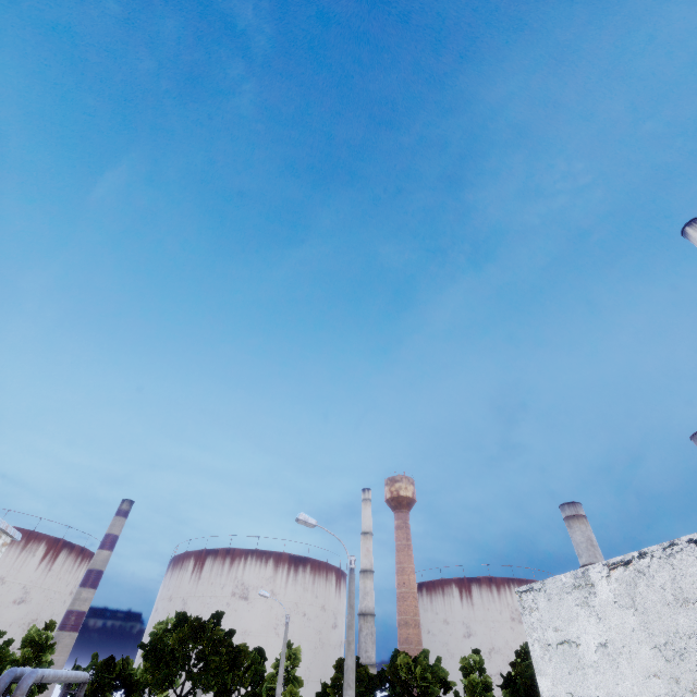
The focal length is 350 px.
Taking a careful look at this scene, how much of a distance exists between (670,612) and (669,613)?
0.04m

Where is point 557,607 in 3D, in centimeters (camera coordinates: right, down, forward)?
(642, 796, 1073)

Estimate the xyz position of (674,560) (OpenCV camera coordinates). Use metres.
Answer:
(7.55, 4.91, 8.07)

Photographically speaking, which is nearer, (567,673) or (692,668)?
(692,668)

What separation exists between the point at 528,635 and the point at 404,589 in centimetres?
7034

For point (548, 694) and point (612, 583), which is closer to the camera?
point (612, 583)

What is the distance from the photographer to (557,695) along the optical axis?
10.1m

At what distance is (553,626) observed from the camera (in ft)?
35.1

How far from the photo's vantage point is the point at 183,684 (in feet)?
107

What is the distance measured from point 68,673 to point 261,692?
21217 mm

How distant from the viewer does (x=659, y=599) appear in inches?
323

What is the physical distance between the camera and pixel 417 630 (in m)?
65.6

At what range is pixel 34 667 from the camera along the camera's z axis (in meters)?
31.0

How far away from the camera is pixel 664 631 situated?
7.96m

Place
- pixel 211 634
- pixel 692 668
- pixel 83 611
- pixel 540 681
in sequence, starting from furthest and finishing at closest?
pixel 83 611 > pixel 211 634 > pixel 540 681 > pixel 692 668

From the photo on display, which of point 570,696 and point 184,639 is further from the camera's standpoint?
point 184,639

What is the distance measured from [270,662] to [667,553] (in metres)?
100

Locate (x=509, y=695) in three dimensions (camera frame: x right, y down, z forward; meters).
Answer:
(16.74, 36.14, 36.31)

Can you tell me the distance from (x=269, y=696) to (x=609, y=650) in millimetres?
39937

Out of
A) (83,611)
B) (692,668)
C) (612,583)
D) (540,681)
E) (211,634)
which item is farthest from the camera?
(83,611)

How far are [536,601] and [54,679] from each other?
28208mm

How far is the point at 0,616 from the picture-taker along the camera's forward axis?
3091 inches

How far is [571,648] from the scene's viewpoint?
10.0 meters
